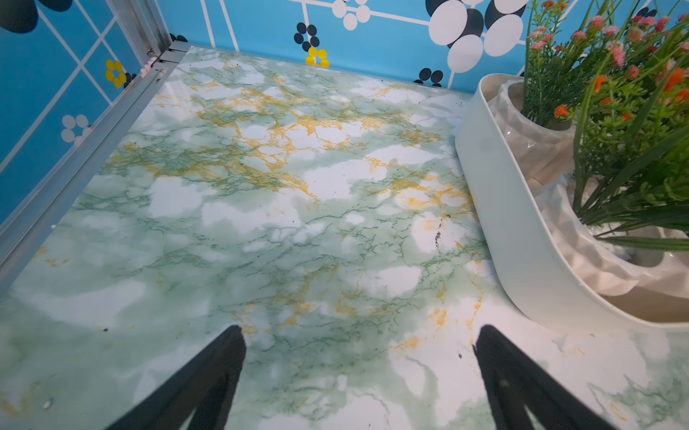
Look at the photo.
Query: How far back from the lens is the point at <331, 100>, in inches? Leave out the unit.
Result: 12.9
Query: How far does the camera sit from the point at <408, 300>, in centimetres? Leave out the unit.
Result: 20.4
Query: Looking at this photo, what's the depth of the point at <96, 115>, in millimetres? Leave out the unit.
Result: 293
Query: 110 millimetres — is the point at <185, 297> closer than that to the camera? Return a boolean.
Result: false
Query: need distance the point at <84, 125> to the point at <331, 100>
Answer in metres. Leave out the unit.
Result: 0.292
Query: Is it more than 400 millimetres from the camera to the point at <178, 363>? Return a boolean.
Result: false
